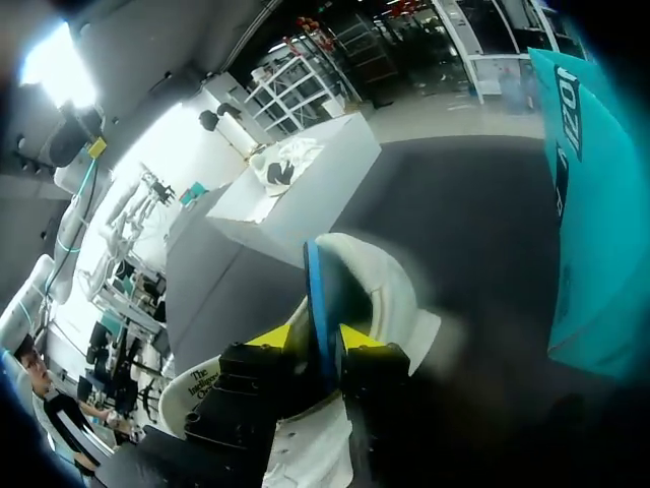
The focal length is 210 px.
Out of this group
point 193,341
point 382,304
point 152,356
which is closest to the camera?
point 382,304

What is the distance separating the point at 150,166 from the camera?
3.108m

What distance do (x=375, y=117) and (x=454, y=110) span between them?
1.323 metres

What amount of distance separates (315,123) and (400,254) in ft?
14.053

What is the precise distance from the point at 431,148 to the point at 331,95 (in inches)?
124.48

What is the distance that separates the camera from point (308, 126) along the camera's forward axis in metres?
3.886

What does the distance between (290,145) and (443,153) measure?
0.308m

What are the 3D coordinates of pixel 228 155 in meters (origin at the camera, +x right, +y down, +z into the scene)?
(-1.994, -2.023, 4.151)

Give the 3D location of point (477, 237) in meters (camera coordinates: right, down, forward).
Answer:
(0.167, -0.010, 0.179)

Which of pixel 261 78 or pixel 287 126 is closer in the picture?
pixel 261 78

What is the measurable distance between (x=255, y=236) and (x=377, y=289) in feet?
0.833

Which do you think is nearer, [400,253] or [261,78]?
[400,253]

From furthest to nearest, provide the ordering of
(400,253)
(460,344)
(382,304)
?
(400,253), (460,344), (382,304)

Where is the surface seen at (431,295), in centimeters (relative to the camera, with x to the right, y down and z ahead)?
(10.8, 4.7, 18.1)

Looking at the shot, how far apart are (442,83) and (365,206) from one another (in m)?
3.734

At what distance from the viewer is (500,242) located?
0.159 meters

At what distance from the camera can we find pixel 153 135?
2.992 meters

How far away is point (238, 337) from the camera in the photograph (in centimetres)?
31.0

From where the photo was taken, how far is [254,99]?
403.0 centimetres

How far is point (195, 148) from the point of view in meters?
3.655

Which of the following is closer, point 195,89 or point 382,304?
point 382,304

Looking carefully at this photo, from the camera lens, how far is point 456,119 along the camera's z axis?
1.634 meters

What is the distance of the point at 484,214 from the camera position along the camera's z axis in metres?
0.186
